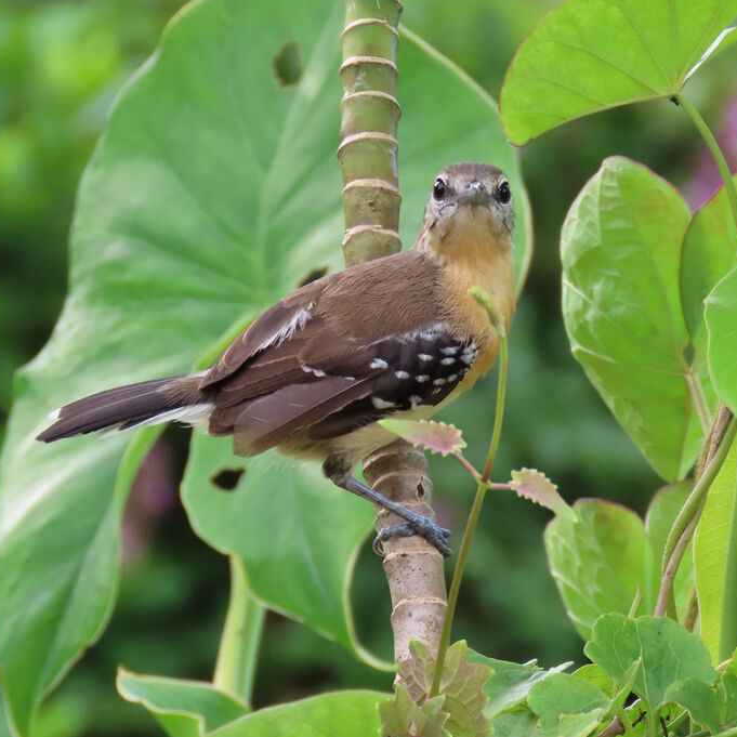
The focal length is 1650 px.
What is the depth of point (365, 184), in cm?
37.2
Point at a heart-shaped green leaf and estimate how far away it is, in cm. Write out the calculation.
Pixel: (634, 311)
Opposite edges: (606, 160), (668, 478)
Size in pixels = sqrt((668 - 606)^2 + (478 - 160)^2) = 324 px
Actual size: about 6.6 cm
Distance = focal length * actual size / size in pixels = 1650 * 6.6 / 324 = 33.6 cm
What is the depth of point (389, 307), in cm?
42.2
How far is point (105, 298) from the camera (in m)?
0.453
